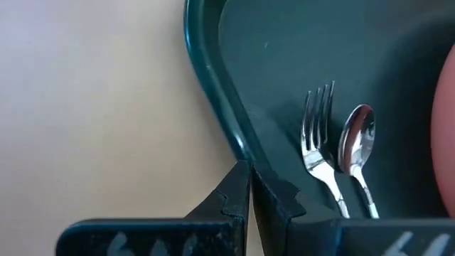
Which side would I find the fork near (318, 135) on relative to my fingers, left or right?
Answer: For the fork near (318, 135), it's right.
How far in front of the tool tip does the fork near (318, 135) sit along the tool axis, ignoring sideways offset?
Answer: Looks like 5.6 centimeters.
